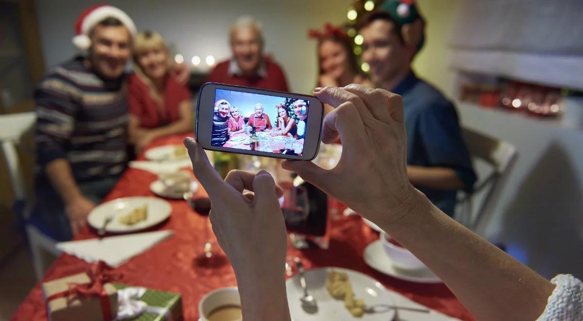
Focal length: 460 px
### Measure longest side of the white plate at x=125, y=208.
About 0.196 metres.

